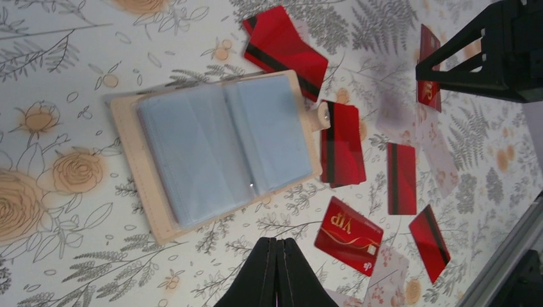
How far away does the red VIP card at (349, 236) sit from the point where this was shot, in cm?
That's 28.4 cm.

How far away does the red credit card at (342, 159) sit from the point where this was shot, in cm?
That's 29.0 cm.

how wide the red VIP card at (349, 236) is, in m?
Maybe 0.053 m.

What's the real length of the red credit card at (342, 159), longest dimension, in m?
Maybe 0.088 m.

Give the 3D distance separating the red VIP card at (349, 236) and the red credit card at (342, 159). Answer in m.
About 0.079 m, straight-line.

